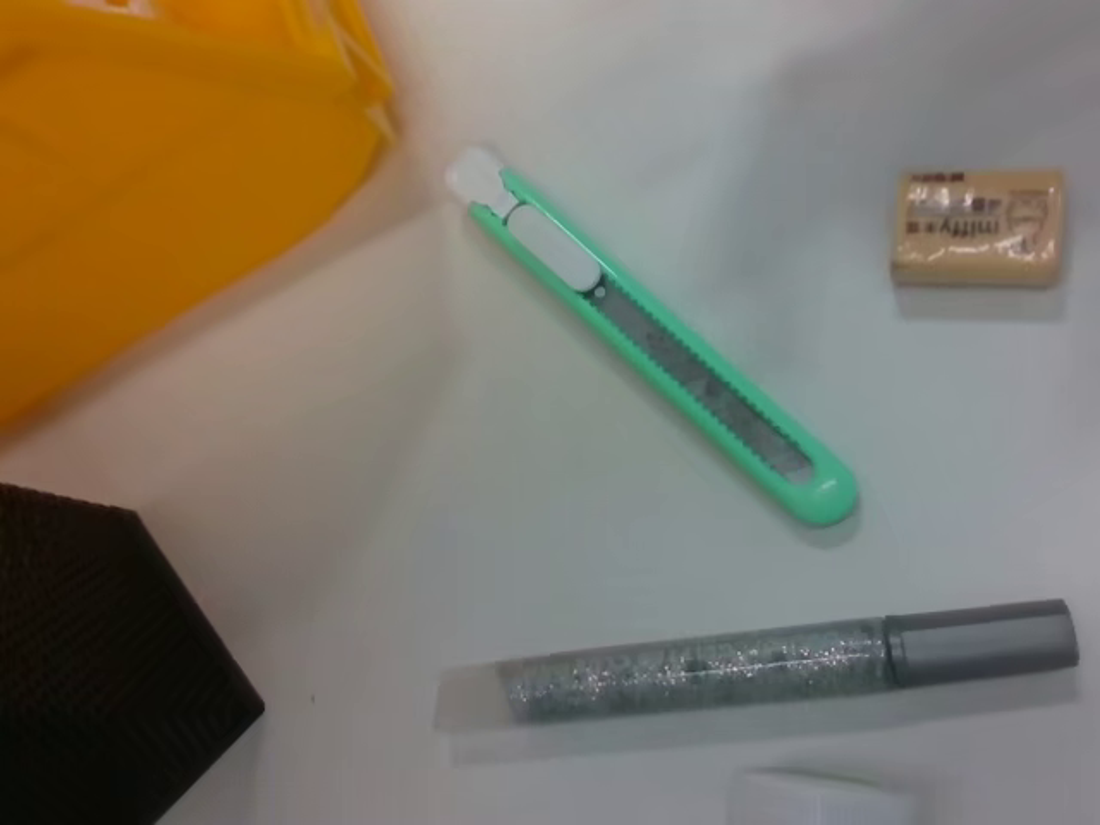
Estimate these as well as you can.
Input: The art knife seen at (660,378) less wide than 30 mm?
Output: Yes
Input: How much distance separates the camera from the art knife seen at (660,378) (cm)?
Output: 23.6 cm
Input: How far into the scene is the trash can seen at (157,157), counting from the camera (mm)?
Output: 235 mm
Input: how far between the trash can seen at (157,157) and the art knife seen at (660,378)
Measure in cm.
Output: 12.3 cm
